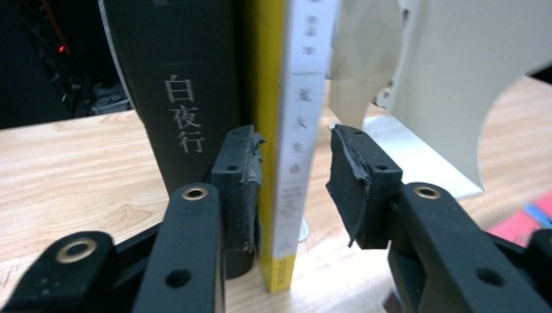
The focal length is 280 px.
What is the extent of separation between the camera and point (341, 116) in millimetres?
291

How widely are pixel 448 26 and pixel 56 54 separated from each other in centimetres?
177.6

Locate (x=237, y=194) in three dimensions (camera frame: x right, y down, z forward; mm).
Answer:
(-10, 10, 77)

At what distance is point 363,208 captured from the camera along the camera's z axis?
85mm

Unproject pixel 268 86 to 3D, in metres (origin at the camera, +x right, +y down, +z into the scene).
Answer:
(-0.002, -0.024, 0.099)

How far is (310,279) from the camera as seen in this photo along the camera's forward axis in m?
0.182

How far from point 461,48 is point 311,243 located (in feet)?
0.661

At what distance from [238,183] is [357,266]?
0.146 m

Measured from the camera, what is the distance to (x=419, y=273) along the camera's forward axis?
7.2cm

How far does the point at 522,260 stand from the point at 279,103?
7.4cm

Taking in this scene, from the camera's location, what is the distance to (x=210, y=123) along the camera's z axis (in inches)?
4.37

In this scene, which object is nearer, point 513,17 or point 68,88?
point 513,17

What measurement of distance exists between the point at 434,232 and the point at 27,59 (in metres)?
1.549

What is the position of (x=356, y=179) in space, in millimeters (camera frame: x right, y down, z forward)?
(25, 7, 89)

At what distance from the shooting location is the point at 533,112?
347 millimetres

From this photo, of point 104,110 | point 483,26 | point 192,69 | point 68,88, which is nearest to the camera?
point 192,69

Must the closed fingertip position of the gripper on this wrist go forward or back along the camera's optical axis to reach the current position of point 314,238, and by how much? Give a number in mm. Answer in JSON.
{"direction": "forward", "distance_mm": 96}

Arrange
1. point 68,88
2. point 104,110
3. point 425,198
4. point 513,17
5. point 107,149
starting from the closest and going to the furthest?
point 425,198, point 513,17, point 107,149, point 68,88, point 104,110

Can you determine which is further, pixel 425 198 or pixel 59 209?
pixel 59 209

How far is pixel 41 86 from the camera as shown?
3.938 feet

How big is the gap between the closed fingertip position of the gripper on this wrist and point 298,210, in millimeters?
26

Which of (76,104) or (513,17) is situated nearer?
(513,17)

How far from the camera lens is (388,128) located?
316 mm

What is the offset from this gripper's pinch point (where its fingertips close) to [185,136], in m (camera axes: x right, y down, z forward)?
(-0.046, -0.010, 0.001)

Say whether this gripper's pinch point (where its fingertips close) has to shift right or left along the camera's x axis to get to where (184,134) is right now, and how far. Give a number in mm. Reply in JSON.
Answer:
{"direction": "left", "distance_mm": 46}

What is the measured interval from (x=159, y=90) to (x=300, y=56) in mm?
51

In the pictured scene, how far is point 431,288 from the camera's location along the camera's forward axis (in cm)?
5.8
